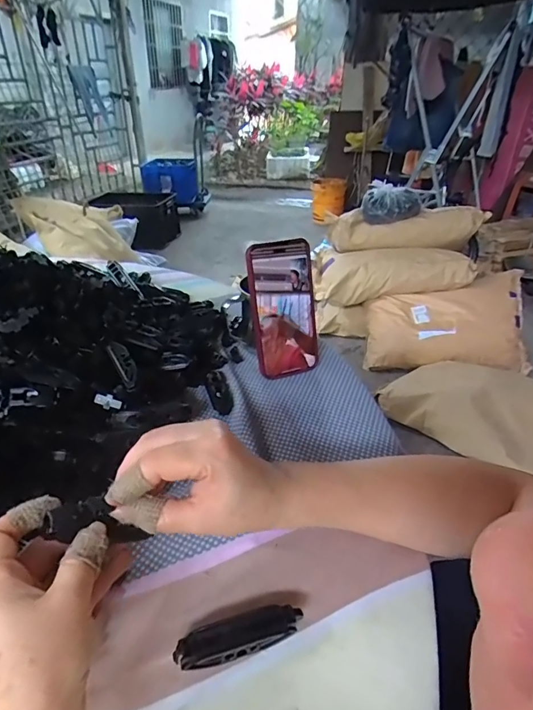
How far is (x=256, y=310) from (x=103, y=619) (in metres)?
0.332

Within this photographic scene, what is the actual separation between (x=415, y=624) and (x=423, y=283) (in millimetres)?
1884

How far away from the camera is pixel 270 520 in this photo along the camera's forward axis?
0.294m

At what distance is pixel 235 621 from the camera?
0.287 meters

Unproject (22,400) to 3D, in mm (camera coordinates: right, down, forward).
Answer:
(-207, 39, 376)

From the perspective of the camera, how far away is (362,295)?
6.890ft

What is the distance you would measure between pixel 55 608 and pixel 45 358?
267mm

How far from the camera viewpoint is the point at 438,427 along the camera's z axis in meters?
1.568

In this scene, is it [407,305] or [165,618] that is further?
[407,305]

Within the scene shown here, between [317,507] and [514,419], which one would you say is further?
[514,419]

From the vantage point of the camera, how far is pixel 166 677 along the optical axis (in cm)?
27.2

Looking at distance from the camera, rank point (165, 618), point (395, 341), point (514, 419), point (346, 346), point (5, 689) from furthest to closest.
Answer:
point (346, 346) → point (395, 341) → point (514, 419) → point (165, 618) → point (5, 689)

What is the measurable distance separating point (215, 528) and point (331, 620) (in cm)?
10.9

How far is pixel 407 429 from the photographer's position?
63.43 inches

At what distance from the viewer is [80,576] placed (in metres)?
0.242

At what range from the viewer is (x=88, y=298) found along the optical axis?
0.508m

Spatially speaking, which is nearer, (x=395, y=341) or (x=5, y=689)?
(x=5, y=689)

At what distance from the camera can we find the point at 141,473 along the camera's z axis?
0.881 feet

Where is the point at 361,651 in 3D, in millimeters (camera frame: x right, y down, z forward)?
(61, 192, 287)

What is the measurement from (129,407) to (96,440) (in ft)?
0.138

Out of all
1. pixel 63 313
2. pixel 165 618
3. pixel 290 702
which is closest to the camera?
pixel 290 702

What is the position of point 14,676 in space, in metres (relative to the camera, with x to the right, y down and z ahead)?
(-0.112, 0.143, 0.197)

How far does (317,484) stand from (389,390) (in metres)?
1.411
